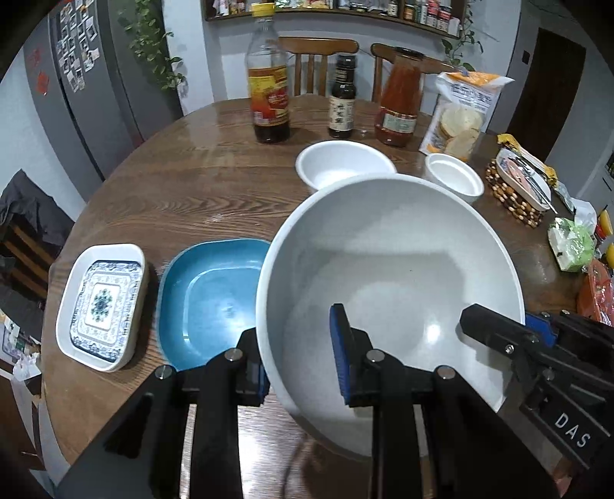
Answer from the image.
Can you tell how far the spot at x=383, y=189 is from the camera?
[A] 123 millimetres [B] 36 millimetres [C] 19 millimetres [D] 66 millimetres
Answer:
[A]
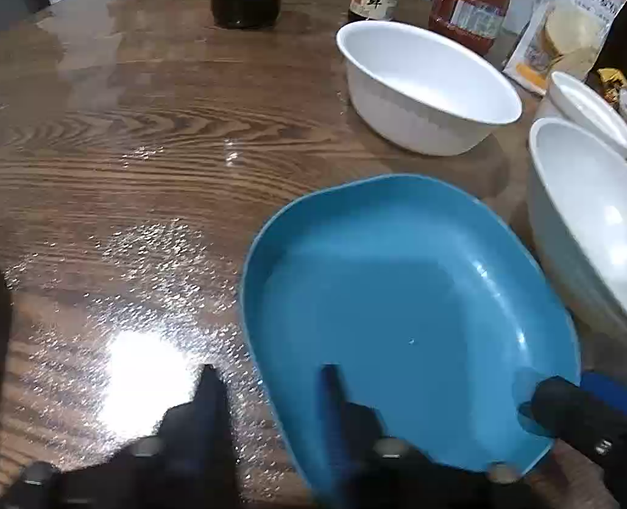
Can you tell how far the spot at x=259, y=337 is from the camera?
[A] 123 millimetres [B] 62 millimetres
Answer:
[A]
